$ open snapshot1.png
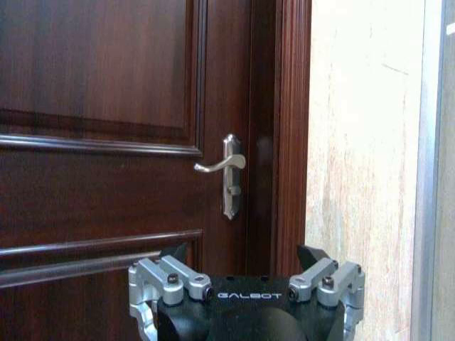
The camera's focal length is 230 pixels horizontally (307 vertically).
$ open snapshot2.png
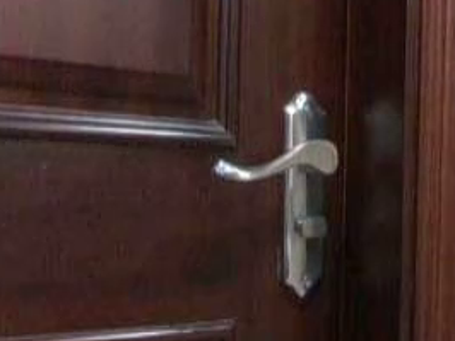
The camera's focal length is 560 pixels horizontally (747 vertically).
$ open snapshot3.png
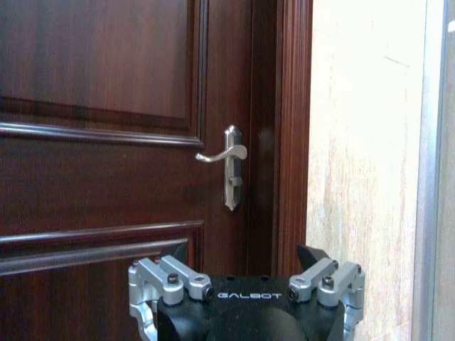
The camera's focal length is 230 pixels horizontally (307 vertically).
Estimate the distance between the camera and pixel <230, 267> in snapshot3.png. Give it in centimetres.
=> 54.6
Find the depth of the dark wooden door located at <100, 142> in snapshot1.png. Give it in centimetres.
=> 42.1
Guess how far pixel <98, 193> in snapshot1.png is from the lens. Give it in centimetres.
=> 42.0
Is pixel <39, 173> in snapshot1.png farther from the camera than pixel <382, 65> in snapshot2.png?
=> No
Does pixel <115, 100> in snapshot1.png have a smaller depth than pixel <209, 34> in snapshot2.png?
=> Yes
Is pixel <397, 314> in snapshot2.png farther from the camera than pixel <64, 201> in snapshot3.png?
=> Yes
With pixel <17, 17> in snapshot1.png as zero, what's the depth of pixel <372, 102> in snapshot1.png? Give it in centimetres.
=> 25.0
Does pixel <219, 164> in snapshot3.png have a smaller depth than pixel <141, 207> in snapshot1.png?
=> No
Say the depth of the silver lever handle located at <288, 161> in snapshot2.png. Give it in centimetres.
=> 48.0
